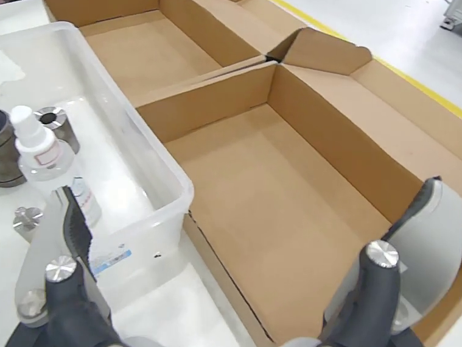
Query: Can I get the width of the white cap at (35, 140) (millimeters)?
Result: Close to 23 mm.
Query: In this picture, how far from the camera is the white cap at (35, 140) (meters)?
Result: Approximately 0.208 m.
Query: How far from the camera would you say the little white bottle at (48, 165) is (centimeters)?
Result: 22.2 cm from the camera.
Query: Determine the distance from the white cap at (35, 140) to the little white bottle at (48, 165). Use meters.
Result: Estimated: 0.023 m.
